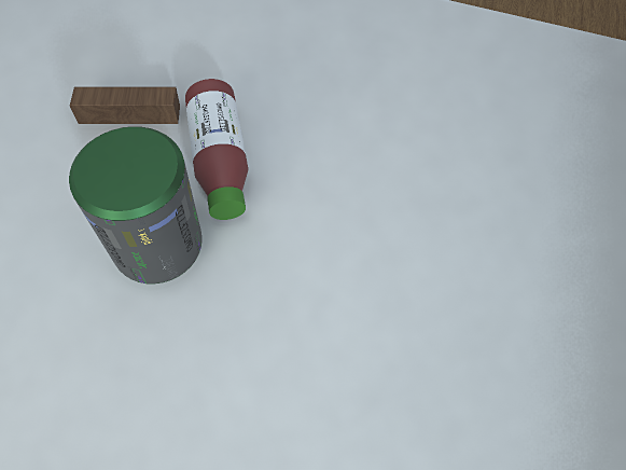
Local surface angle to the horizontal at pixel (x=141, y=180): 0 deg
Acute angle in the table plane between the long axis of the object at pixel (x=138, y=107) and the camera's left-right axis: 3 deg
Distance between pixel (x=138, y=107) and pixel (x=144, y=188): 6.8 inches
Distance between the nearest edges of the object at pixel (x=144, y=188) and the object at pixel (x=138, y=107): 3.6 inches
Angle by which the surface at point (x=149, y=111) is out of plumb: 1 deg
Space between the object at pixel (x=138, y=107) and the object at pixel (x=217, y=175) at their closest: 0.4 inches
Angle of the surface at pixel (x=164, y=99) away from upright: 88 deg
